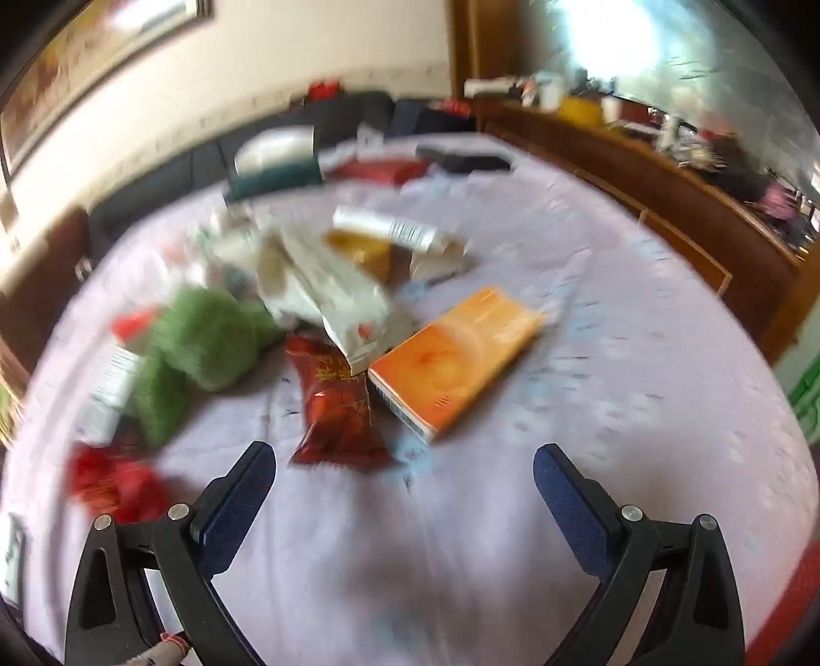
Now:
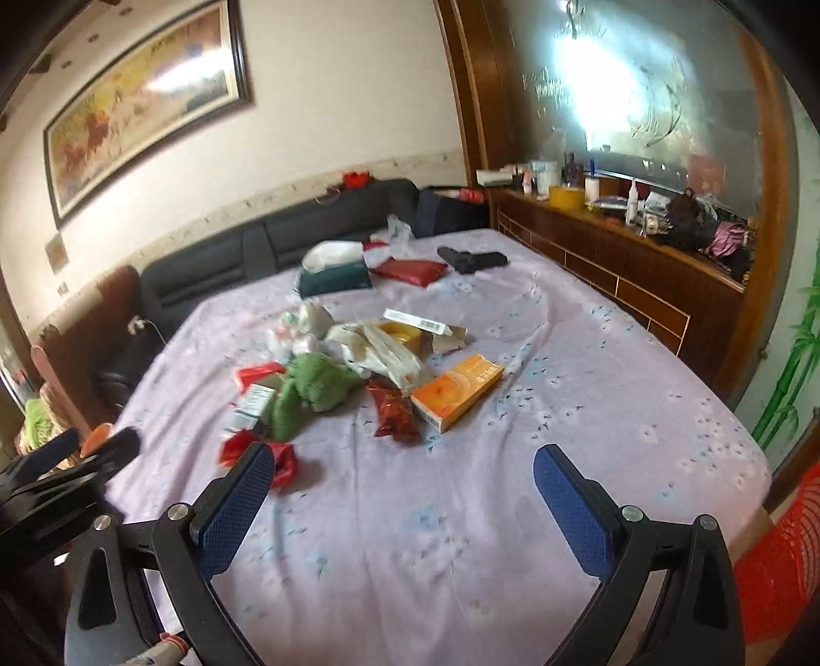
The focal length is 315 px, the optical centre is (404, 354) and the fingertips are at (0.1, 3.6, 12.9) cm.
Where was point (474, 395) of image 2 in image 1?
[493, 370]
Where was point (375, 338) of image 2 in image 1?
[304, 252]
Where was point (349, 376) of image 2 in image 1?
[261, 325]
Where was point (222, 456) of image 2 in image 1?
[74, 481]
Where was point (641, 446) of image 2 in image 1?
[730, 468]
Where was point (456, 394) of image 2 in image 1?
[458, 369]
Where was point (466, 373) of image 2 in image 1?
[474, 324]
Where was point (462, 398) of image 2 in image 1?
[471, 378]
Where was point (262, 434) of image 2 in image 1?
[131, 437]
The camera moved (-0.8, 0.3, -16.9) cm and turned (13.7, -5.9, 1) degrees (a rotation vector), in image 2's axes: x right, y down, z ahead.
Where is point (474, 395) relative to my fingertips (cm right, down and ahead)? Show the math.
Same point in image 1: (493, 370)
Lens distortion: small
Without the rotation = (493, 370) rotated by (-13.7, 5.9, -1) degrees = (535, 448)
Shift in x = 535 - 474 = 61 px
Pixels from centre = 535 - 404 = 131 px
Depth = (focal length * move right - pixels from centre * move ahead) / shift = (315 * (-0.8) - 131 * (-16.9)) / 61 = (-252 - (-2213.9)) / 61 = 1961.9 / 61 = 32.2 cm
Right of the camera ≈ 7.3 cm
Down from the camera ≈ 4.2 cm
From the fingertips = (right, down, depth) - fingertips = (7.3, 4.2, 32.2) - (0.1, 3.6, 12.9) = (7.2, 0.6, 19.3) cm
Between the fingers? no
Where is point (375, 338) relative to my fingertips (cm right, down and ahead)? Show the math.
Same point in image 1: (304, 252)
Lens distortion: too large to triangulate
Estimated depth ≈ 34.9 cm
Right of the camera = (x - centre x) * depth / focal length = (375 - 404) * 34.9 / 315 = -3.2 cm
Down from the camera = (y - centre y) * depth / focal length = (338 - 354) * 34.9 / 315 = -1.8 cm
From the fingertips = (right, down, depth) - fingertips = (-3.2, -1.8, 34.9) - (0.1, 3.6, 12.9) = (-3.3, -5.4, 22.0) cm
Between the fingers? no
